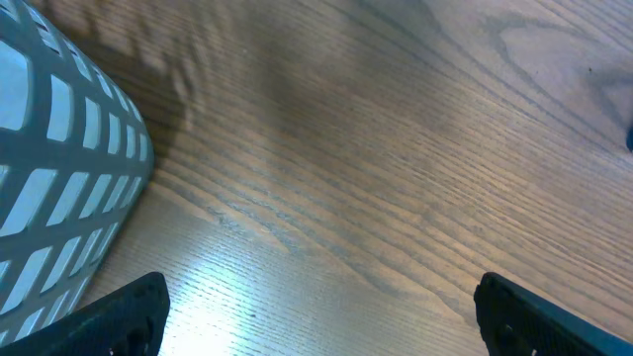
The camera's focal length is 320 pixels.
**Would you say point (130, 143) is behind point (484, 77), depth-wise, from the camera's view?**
No.

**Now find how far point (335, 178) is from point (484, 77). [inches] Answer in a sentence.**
The estimated distance from point (335, 178) to point (484, 77) is 6.3in.

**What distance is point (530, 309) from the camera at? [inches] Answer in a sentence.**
The camera is separated from point (530, 309) by 2.7in.

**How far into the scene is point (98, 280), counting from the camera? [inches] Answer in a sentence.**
The z-distance from the camera to point (98, 280) is 9.4in.

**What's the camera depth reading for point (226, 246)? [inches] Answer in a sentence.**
Point (226, 246) sits 9.8in from the camera.

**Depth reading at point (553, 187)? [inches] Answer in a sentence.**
Relative to the camera, point (553, 187) sits at a depth of 11.3in.

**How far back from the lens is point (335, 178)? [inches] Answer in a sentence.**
The range from the camera to point (335, 178) is 10.3in.

